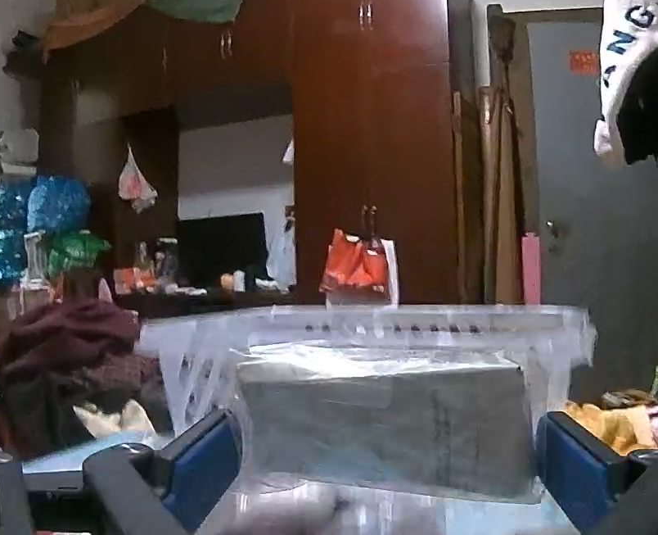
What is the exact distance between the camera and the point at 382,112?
2.65m

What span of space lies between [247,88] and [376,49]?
2.282ft

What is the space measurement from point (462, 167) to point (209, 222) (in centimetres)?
148.0

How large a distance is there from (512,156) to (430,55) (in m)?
0.66

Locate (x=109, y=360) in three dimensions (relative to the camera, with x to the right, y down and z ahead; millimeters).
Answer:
(-583, 240, 1530)

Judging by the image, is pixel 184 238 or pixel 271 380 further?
pixel 184 238

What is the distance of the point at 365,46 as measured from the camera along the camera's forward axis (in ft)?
8.76

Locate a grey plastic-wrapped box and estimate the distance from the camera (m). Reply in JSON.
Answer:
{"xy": [389, 426], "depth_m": 0.119}

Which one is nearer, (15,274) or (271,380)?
(271,380)

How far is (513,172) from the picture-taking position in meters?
2.81

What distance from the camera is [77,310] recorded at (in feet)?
5.15

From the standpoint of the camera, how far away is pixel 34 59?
12.045 ft

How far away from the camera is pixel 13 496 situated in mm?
74

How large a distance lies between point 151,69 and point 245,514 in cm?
334.0

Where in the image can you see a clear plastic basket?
[365,328]

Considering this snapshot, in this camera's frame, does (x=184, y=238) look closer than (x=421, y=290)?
No

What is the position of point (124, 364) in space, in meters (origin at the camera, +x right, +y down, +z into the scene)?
(-0.548, 0.254, 1.558)

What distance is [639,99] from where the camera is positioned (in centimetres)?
121.1

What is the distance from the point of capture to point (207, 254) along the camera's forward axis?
10.989 ft
